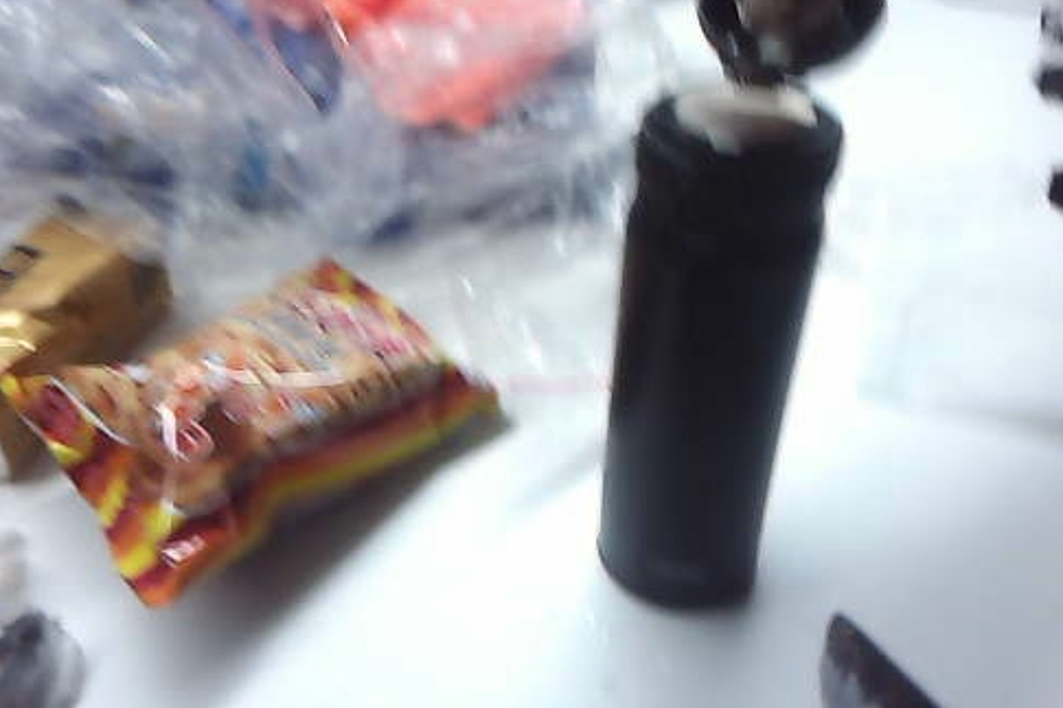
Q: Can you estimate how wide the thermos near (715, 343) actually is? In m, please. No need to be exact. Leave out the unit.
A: 0.06
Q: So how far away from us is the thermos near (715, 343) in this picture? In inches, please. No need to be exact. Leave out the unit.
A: 12
